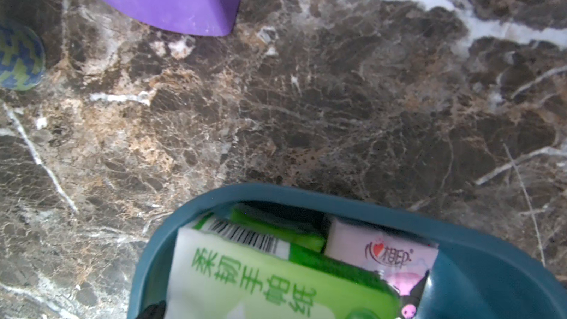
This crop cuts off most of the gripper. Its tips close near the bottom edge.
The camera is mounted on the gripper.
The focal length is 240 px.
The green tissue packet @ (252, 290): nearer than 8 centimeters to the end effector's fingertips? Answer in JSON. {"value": true}
